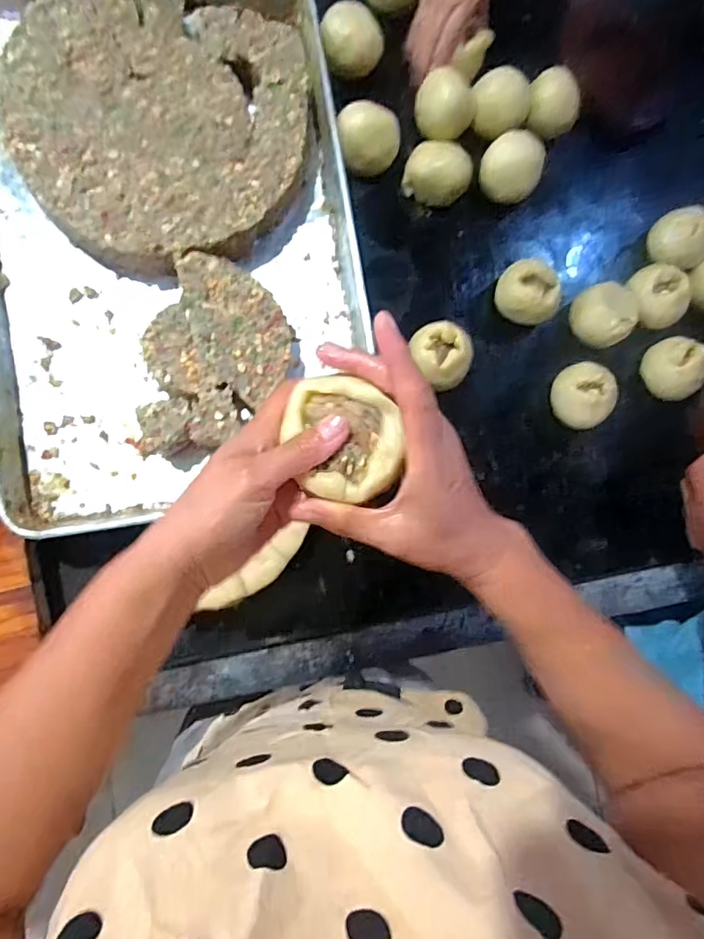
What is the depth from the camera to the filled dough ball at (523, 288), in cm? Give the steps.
Opposite edges: (493, 295), (562, 295)
Actual size across the line of sight: about 8.5 cm
Apparent size = 562 - 493 = 69 px
Focal length: about 510 px
Depth = focal length * actual size / apparent size = 510 * 8.5 / 69 = 62.8 cm
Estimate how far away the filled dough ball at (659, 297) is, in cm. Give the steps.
Opposite edges: (659, 263), (659, 330)
Actual size across the line of sight: about 8.7 cm
Apparent size = 330 - 263 = 67 px
Depth = focal length * actual size / apparent size = 510 * 8.7 / 67 = 66.2 cm
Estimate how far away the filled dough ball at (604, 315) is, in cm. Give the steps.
Opposite edges: (568, 315), (639, 315)
Actual size across the line of sight: about 9.0 cm
Apparent size = 639 - 568 = 71 px
Depth = focal length * actual size / apparent size = 510 * 9.0 / 71 = 64.6 cm
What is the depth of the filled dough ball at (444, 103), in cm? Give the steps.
Opposite edges: (445, 66), (445, 141)
Actual size across the line of sight: about 9.3 cm
Apparent size = 141 - 66 = 75 px
Depth = focal length * actual size / apparent size = 510 * 9.3 / 75 = 63.2 cm
